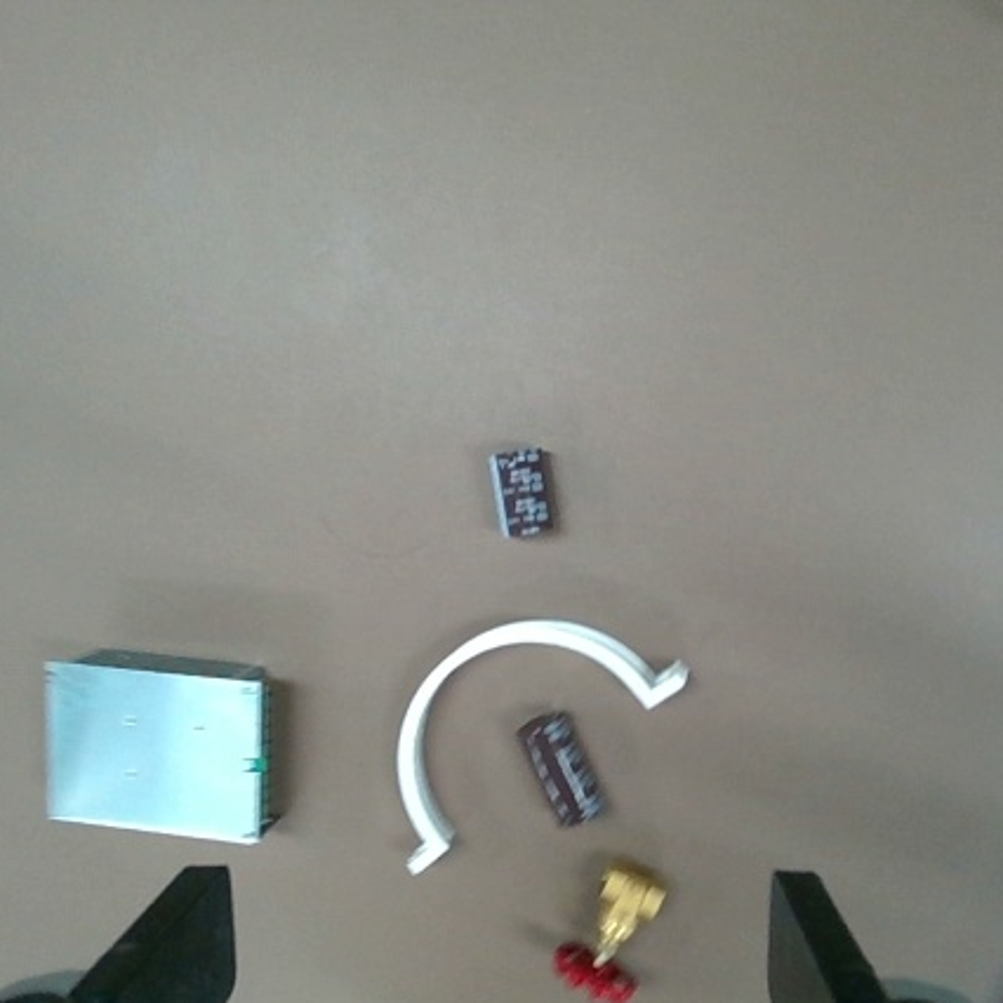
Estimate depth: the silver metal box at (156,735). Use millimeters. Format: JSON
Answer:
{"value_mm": 528}
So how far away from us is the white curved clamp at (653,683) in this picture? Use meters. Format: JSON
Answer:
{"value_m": 0.517}
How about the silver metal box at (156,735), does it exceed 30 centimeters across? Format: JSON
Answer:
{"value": false}
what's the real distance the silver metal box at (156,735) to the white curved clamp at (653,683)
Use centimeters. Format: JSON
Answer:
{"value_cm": 28.9}
